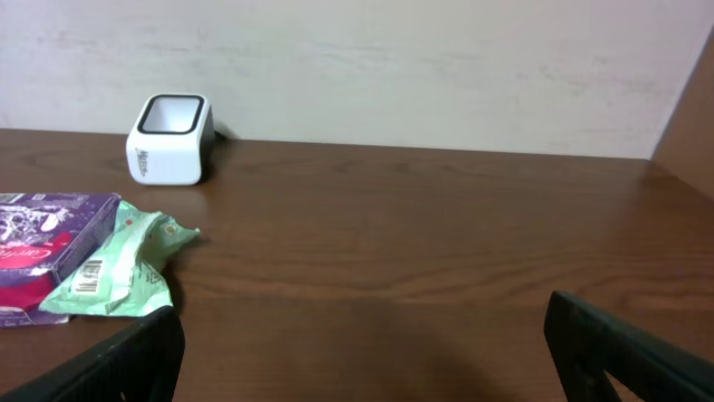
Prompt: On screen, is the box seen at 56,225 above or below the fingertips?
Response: Above

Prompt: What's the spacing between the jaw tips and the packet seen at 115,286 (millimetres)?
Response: Roughly 251 mm

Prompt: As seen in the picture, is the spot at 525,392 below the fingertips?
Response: Yes

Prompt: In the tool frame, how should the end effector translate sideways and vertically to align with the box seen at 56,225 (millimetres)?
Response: Left by 244 mm and down by 69 mm

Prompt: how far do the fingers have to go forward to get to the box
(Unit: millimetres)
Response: Roughly 184 mm

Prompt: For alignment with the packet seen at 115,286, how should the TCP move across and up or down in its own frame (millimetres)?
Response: Left by 179 mm and down by 99 mm

